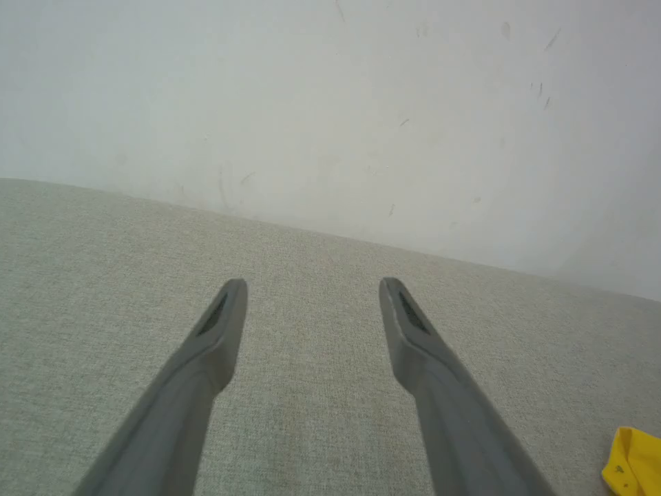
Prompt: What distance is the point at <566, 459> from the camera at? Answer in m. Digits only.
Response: 0.203

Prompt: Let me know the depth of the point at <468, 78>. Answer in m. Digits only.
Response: 0.444

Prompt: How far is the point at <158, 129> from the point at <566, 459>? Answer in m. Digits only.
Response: 0.566

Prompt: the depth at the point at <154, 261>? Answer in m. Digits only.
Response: 0.280

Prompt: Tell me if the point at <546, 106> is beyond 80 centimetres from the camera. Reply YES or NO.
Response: NO

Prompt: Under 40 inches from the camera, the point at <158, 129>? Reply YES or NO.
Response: YES

